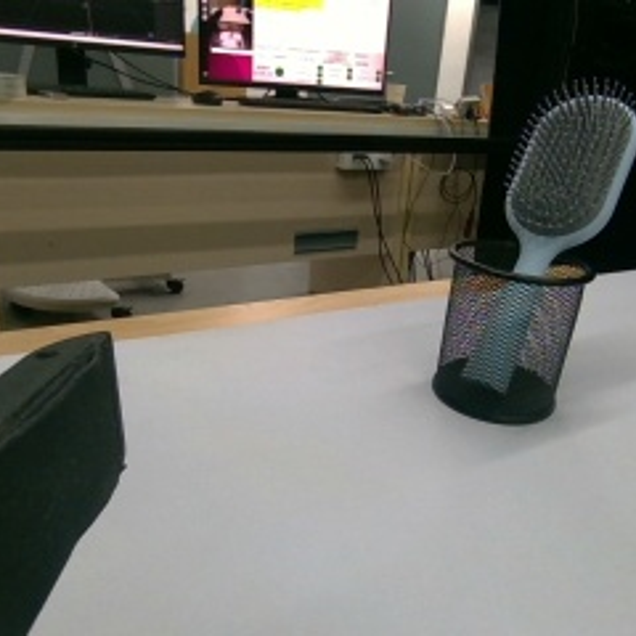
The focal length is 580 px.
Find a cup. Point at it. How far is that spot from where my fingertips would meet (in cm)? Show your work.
Where the fingertips would meet: at (378, 356), depth ~ 11.4 cm
Cup: at (510, 311), depth ~ 33.9 cm
Ahead = object depth - fingertip depth = 33.9 - 11.4 = 22.5 cm
Right of the fingertips ~ 9.7 cm
Down from the fingertips ~ -1.2 cm
Total distance = sqrt(ahead**2 + right**2 + down**2) = sqrt(22.5**2 + 9.7**2 + (-1.2)**2) = 24.5 cm
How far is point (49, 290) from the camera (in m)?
1.880
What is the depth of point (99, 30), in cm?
154.7
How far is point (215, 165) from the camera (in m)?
1.448
